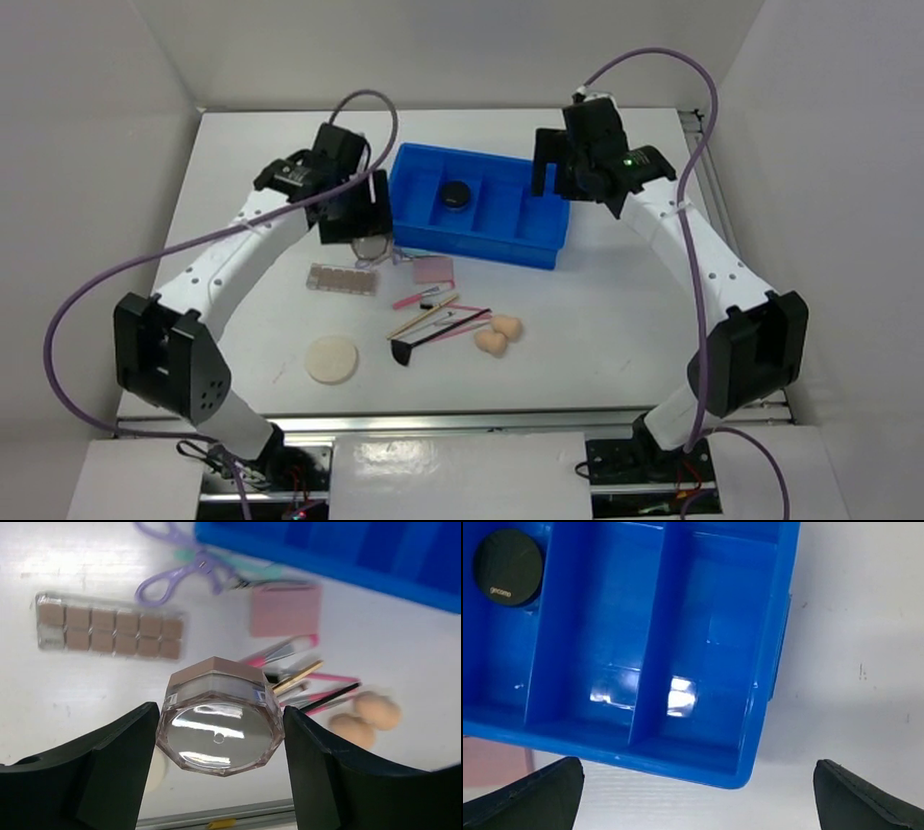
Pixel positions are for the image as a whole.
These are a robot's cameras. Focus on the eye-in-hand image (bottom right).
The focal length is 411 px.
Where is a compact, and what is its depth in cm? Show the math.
Position in the image: (509, 567)
Edge pixels: (508, 528), (508, 605)
Apparent size = 605 - 528 = 77 px
Physical size ≈ 6.1 cm
Distance = focal length * physical size / apparent size = 411 * 6.1 / 77 = 32.6 cm
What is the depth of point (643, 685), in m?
0.30
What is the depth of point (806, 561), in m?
0.34
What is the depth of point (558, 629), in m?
0.33
